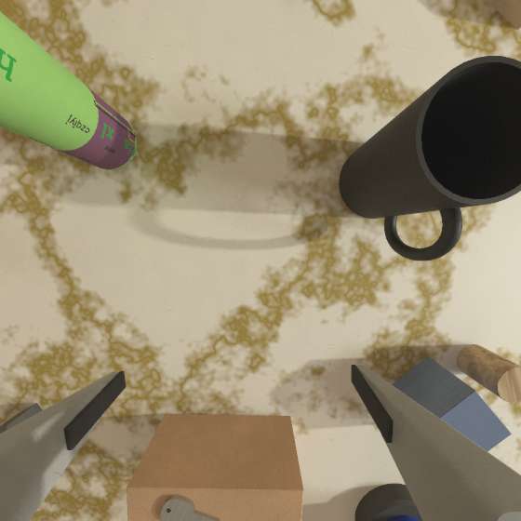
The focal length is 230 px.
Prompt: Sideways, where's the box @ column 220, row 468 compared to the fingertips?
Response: That's 2.4 centimetres left.

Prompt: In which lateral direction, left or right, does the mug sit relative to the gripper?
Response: Confirmed: right.

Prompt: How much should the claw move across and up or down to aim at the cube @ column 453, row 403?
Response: You'd go 18.1 centimetres right and 8.5 centimetres down.

